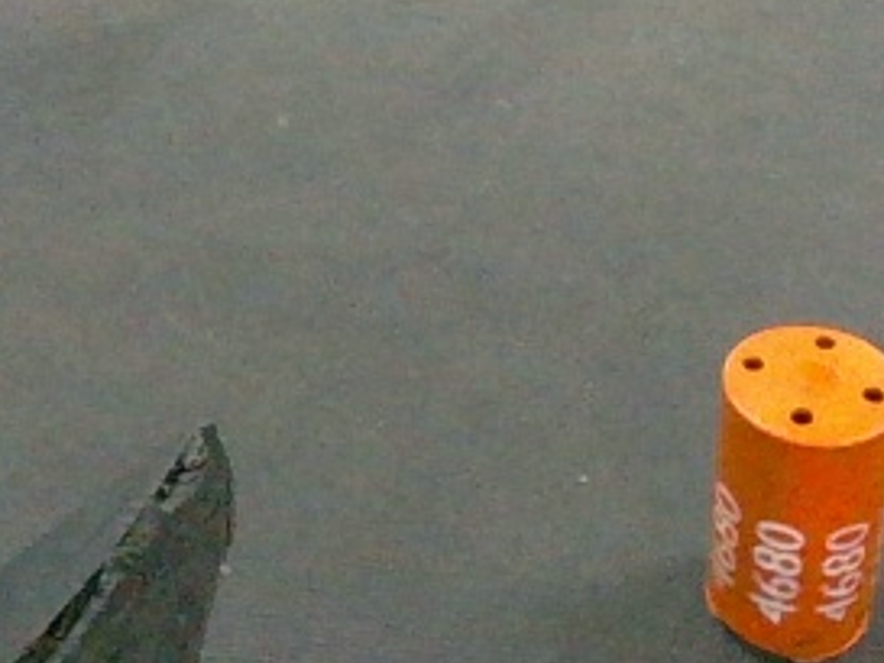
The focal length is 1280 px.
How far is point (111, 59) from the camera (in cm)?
65.7
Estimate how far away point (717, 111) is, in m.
0.62
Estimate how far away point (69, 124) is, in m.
0.60
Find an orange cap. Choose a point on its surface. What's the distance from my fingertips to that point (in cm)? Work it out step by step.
Where the fingertips would meet: at (716, 463), depth ≈ 10.1 cm
Orange cap: at (804, 489), depth ≈ 30.7 cm
Ahead = object depth - fingertip depth = 30.7 - 10.1 = 20.6 cm
Right of the fingertips ≈ 4.0 cm
Down from the fingertips ≈ 5.3 cm
Straight-line distance = sqrt(ahead^2 + right^2 + down^2) = sqrt(20.6^2 + 4.0^2 + 5.3^2) = 21.6 cm
